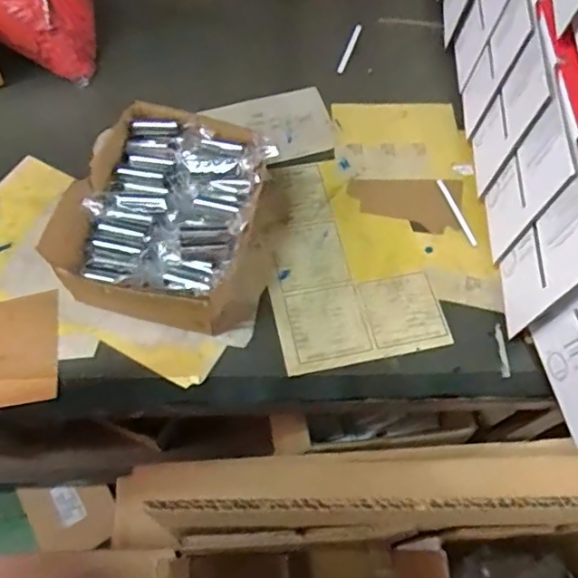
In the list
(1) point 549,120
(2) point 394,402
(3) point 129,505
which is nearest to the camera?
(1) point 549,120

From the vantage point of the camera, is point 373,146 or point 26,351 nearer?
point 26,351

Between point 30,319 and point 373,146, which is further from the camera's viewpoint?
point 373,146

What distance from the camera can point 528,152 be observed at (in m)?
0.562

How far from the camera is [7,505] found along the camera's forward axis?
123.0cm

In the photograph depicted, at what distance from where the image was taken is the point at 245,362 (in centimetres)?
58.3

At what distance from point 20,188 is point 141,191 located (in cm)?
16.1

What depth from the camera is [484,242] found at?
2.140ft

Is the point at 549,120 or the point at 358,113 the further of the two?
the point at 358,113

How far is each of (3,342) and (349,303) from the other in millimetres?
359

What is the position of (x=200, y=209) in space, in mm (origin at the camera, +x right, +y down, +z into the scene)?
(-92, -83, 596)

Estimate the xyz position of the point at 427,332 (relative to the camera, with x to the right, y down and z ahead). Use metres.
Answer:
(0.145, 0.046, 0.601)

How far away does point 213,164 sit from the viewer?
1.968 feet

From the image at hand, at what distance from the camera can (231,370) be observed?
0.578 metres

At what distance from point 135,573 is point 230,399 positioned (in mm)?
175

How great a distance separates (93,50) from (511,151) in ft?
1.715

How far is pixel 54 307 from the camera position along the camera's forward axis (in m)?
0.603

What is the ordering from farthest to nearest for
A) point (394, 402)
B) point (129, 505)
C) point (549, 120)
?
point (129, 505) → point (394, 402) → point (549, 120)

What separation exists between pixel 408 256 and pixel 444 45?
0.321 meters

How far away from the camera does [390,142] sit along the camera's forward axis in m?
0.712

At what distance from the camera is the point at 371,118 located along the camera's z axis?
73.2 cm

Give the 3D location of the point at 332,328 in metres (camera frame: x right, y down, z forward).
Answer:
(0.046, 0.042, 0.602)

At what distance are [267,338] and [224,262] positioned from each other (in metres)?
0.093
